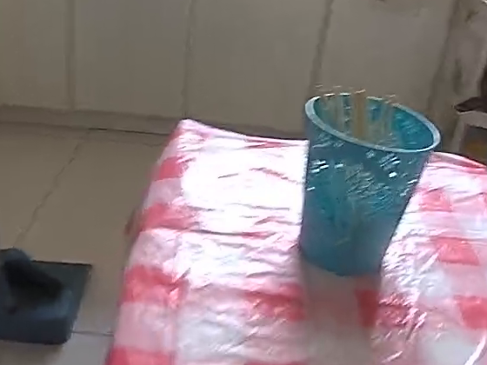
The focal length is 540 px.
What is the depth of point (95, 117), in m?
1.624
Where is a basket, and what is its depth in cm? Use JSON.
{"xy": [358, 183], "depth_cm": 49.3}
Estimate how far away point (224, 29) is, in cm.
144.0
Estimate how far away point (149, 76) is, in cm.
153.4
